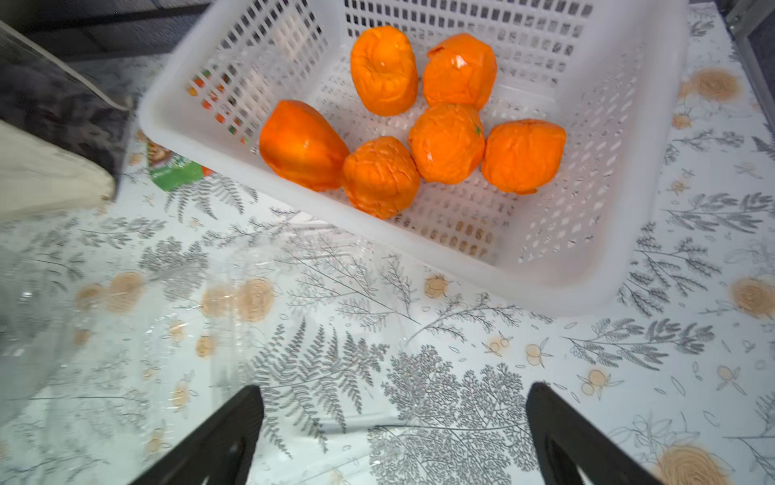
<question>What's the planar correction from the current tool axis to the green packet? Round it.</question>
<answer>About 26cm left and 2cm up.</answer>
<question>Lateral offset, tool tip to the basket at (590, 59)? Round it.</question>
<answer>About 18cm right.</answer>
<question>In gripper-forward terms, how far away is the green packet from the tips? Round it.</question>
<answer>25cm or so.</answer>
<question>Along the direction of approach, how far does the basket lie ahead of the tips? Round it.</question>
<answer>The basket is 23cm ahead.</answer>
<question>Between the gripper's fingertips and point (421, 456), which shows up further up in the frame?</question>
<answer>In the frame, the gripper's fingertips appear further up.</answer>
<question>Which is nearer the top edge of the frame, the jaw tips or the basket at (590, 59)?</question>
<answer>The basket at (590, 59) is nearer the top of the frame than the jaw tips.</answer>
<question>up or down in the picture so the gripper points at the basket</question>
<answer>Camera frame says up.</answer>
